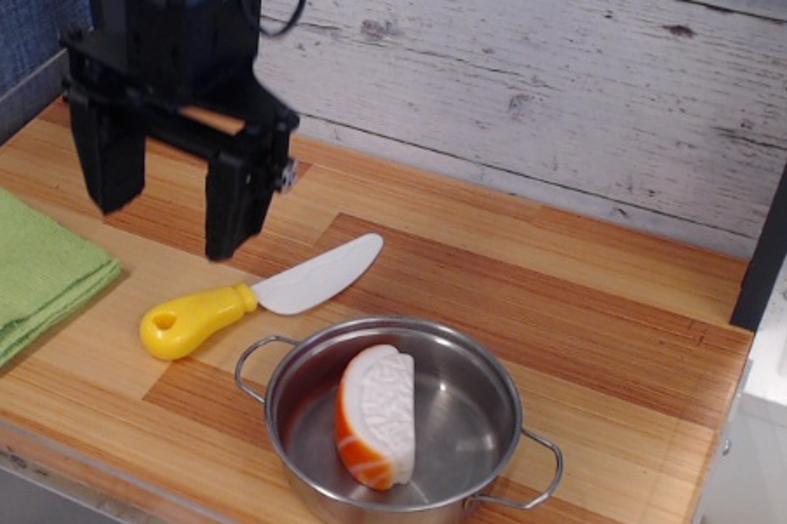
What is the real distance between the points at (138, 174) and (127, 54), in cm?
7.1
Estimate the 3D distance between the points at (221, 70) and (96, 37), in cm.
5.4
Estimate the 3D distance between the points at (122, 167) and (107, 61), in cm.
5.1
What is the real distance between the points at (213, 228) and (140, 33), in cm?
7.4
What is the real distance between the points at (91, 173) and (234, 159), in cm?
7.4
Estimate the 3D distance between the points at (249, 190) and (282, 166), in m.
0.016
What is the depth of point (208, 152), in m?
0.387
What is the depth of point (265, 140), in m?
0.376
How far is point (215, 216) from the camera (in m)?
0.390
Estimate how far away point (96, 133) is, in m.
0.400
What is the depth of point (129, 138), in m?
0.420
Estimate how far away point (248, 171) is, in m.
0.374
